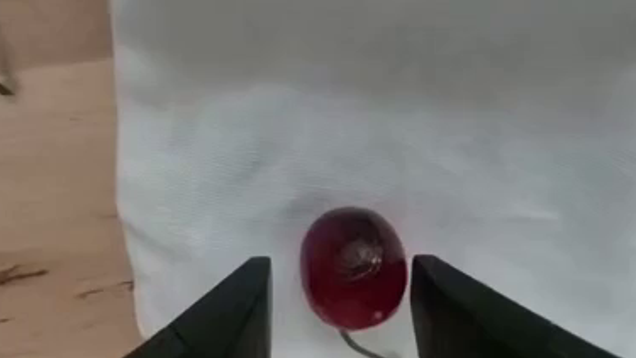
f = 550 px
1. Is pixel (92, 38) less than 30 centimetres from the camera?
yes
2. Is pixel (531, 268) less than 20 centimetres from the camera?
yes
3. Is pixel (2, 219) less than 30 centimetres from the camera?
yes
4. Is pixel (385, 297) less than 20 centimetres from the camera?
yes
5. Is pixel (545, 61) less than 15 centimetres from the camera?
yes
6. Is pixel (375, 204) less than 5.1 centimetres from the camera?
no
